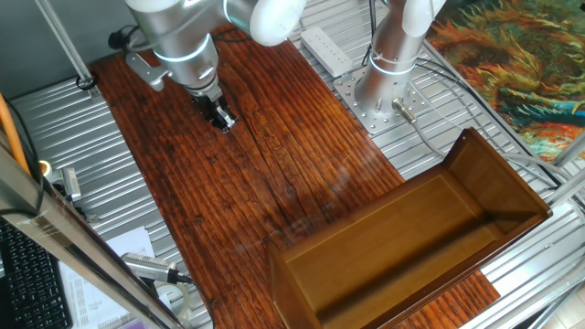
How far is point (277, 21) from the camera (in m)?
0.625
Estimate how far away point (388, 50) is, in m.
1.053
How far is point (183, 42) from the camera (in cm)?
66.9
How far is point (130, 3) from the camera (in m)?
0.595
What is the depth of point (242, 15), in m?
0.628
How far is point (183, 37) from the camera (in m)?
0.662
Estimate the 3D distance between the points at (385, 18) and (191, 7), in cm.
55.1
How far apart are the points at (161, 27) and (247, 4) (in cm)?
13.4
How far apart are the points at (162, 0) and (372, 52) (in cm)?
65.7
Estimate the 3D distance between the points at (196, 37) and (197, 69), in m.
0.068
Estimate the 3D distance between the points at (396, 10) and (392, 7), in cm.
1.3
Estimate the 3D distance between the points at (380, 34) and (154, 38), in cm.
59.4
